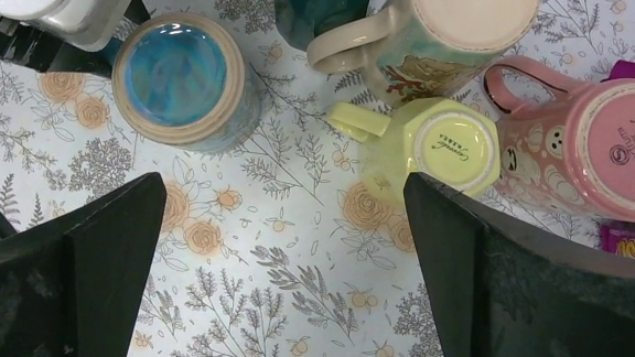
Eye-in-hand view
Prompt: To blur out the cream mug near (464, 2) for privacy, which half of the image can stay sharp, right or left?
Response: left

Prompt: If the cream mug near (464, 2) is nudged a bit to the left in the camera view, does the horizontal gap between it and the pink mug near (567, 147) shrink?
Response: no

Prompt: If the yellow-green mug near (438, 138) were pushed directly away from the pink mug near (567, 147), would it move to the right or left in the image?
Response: left

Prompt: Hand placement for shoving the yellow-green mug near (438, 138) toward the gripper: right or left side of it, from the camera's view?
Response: right

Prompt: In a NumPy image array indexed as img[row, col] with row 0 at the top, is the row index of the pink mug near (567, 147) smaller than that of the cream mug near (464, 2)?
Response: no

